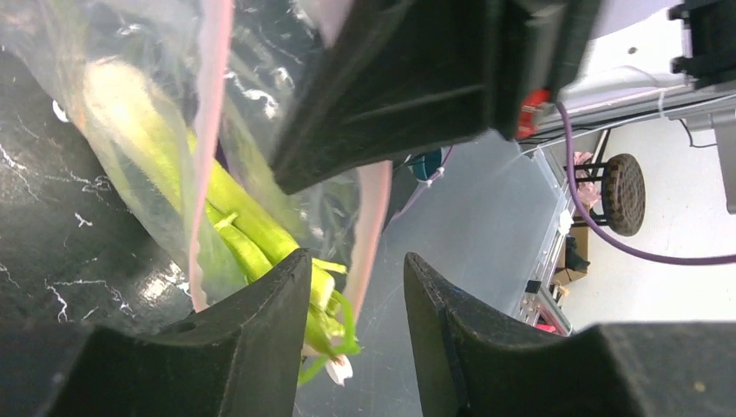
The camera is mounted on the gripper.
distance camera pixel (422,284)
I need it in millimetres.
Its depth is about 102 mm.

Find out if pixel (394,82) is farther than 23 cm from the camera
no

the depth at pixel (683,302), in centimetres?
That's 191.8 cm.

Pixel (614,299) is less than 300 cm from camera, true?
yes

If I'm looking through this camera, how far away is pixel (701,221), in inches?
Depth: 81.4 in.

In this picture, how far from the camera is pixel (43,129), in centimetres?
Maybe 31.5 cm.

